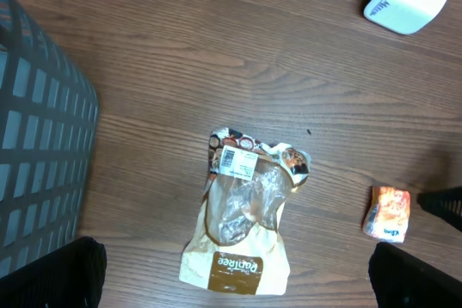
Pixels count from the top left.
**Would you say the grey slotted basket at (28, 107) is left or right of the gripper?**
left

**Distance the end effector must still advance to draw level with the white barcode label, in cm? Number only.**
26.7

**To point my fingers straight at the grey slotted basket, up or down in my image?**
up

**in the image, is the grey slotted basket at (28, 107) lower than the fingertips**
no

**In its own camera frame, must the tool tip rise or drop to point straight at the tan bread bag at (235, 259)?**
down

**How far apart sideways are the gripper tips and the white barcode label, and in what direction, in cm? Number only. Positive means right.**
+0.4

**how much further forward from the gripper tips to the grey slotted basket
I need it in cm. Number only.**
13.0

